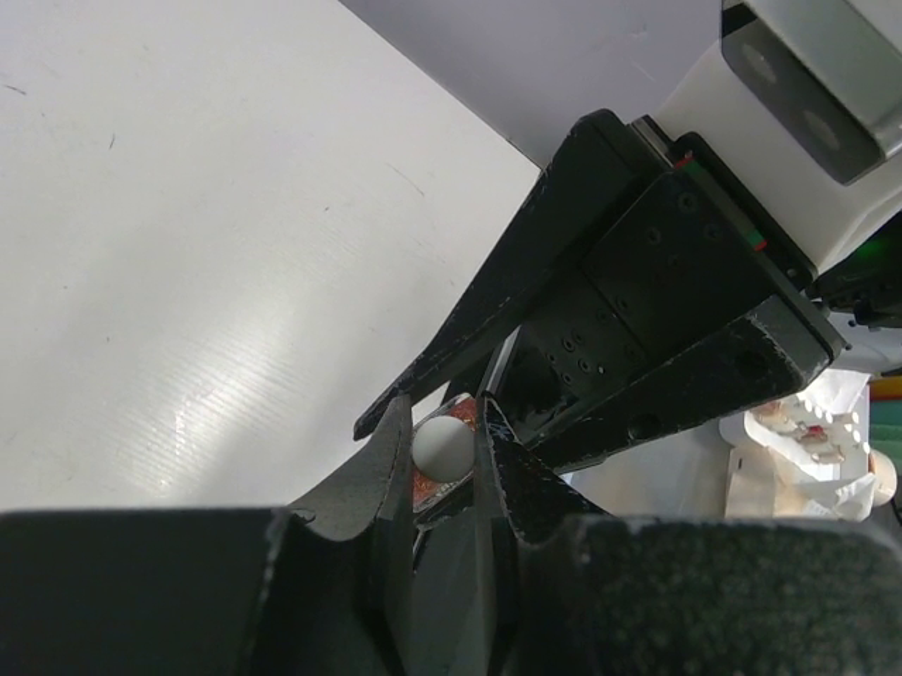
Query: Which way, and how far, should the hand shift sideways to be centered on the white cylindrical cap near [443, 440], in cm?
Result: 0.1 centimeters to the left
